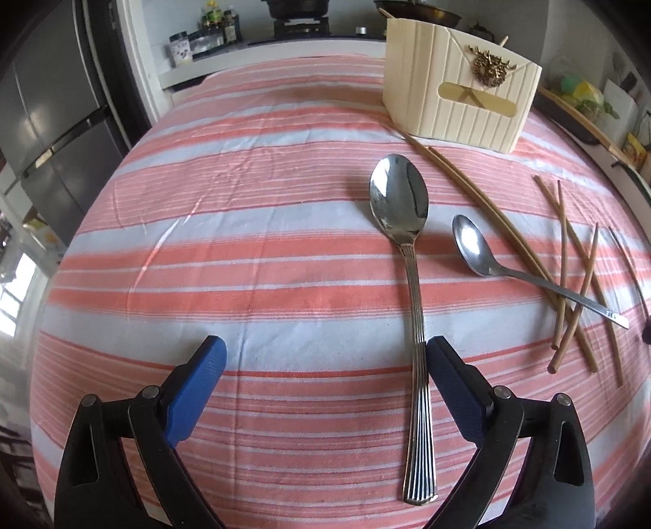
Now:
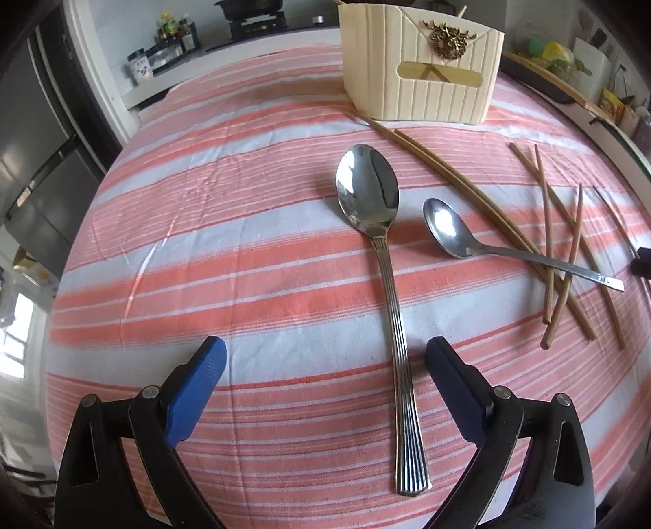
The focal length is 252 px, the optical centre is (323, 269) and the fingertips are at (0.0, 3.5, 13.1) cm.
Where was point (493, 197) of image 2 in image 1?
[516, 224]
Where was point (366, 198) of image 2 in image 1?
[398, 205]
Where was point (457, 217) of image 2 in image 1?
[481, 237]
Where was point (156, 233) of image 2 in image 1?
[180, 209]
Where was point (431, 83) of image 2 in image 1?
[467, 107]
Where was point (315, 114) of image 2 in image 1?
[352, 120]
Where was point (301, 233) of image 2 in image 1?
[331, 230]
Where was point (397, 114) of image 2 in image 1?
[432, 132]
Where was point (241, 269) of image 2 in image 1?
[265, 256]
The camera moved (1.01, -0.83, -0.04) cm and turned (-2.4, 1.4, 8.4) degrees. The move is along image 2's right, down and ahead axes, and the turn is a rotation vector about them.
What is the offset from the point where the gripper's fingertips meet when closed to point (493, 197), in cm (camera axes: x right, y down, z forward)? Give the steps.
In image 1: (516, 224)
Lens distortion: too large to triangulate
Depth ≈ 15.6 cm
Right of the camera ≈ 13.1 cm
Down from the camera ≈ -5.5 cm
Offset = (right, down, depth) − fingertips = (13.1, -5.5, 15.6) − (0.0, 3.5, 13.1) = (13.1, -9.0, 2.5) cm
Would the fingertips close on that exact spot? no
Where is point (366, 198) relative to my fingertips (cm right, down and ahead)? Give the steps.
In image 1: (398, 205)
Lens distortion: too large to triangulate
Depth ≈ 15.0 cm
Right of the camera ≈ 2.6 cm
Down from the camera ≈ -4.4 cm
Offset = (right, down, depth) − fingertips = (2.6, -4.4, 15.0) − (0.0, 3.5, 13.1) = (2.6, -7.9, 1.9) cm
Would the fingertips close on that exact spot? no
